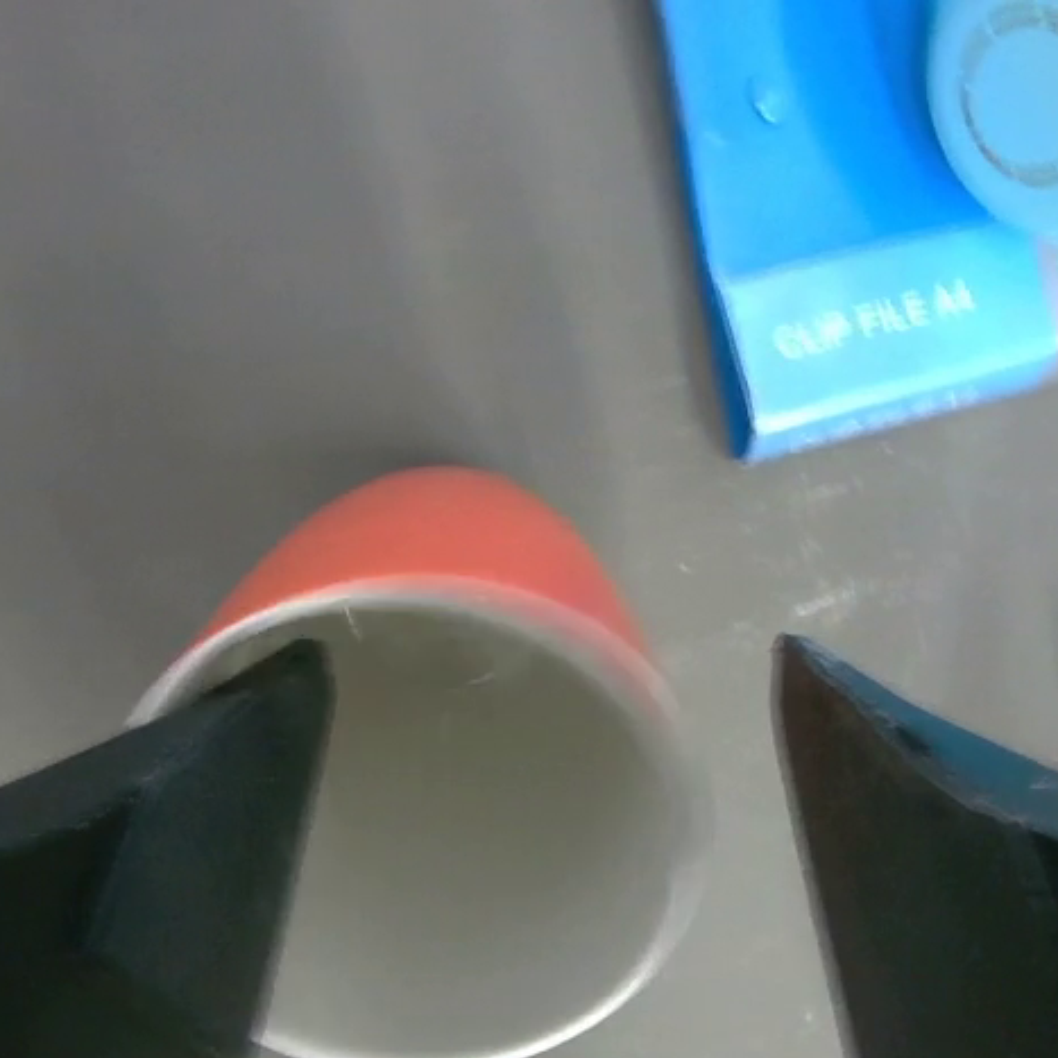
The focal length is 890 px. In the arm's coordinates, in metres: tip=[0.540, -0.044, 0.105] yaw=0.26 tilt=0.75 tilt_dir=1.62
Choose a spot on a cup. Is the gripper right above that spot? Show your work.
Cup: pixel (513, 950)
Where the gripper would land: (493, 581)
Error right in the picture ≈ -0.009 m (measured parallel to the ground, though from here the point appears right of the landing spot)
Error up in the picture ≈ -0.042 m
Picture right, in the arm's axes = (cos(yaw), sin(yaw)) = (cos(0.26), sin(0.26)) = (0.966, 0.257)
Picture up, in the arm's axes = (-sin(yaw), cos(yaw)) = (-0.257, 0.966)
Move = error right * picture right + error up * picture up = -0.009 * (0.966, 0.257) + (-0.042) * (-0.257, 0.966) = (0.002, -0.043) m
Goal = tip + move = (0.540, -0.044) + (0.002, -0.043) = (0.542, -0.087) m
Length of the move = sqrt(0.002^2 + (-0.043)^2) = 0.043 m
Lined up (within 0.02 m)? 0.043 >= 0.02, so no
